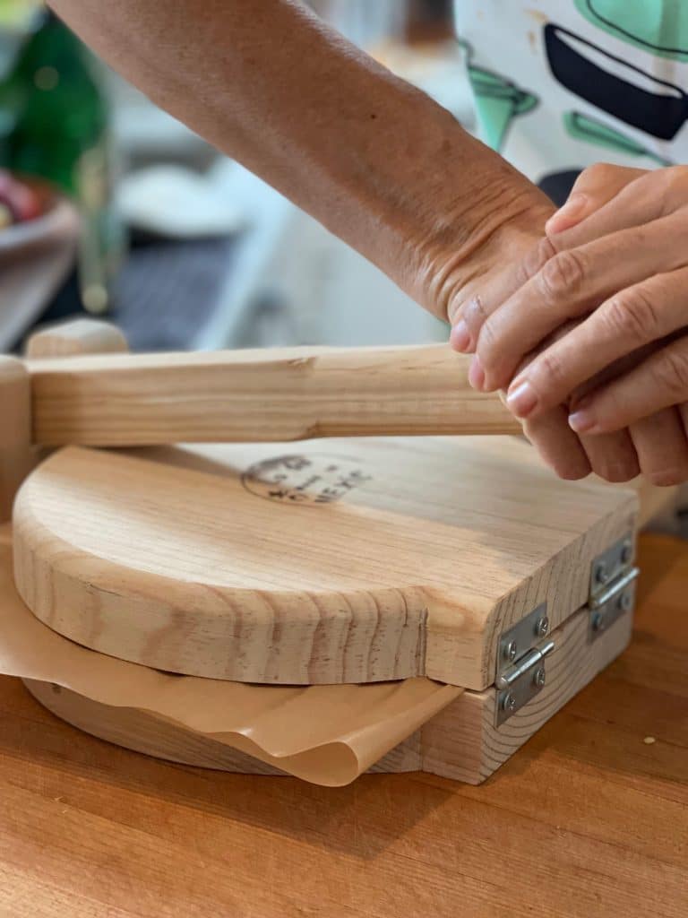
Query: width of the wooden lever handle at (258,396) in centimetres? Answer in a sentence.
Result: The true width of the wooden lever handle at (258,396) is 3.6 cm.
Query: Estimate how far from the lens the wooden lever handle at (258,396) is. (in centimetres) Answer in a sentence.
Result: The camera is separated from the wooden lever handle at (258,396) by 78.8 cm.
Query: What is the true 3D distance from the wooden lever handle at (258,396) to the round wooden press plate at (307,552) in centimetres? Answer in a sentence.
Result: The distance of the wooden lever handle at (258,396) from the round wooden press plate at (307,552) is about 9.6 cm.
